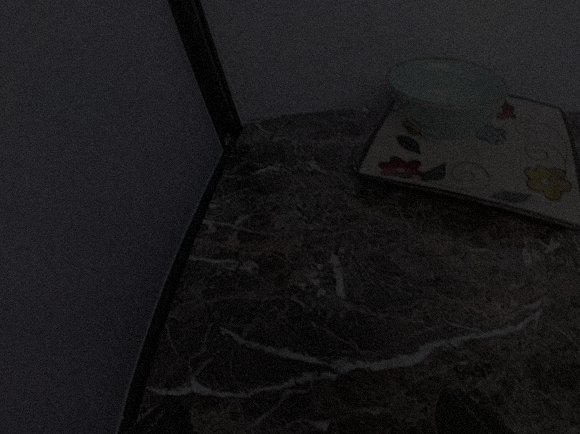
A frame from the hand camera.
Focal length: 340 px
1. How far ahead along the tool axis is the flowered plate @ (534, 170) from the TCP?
About 8.2 inches.
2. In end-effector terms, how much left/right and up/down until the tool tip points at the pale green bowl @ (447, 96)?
5.6 inches to the right / 3.6 inches up.
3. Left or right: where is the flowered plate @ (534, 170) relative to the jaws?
Right.
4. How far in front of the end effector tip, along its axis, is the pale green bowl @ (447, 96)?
About 11.2 inches.
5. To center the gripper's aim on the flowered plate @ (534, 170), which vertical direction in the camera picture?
Up.
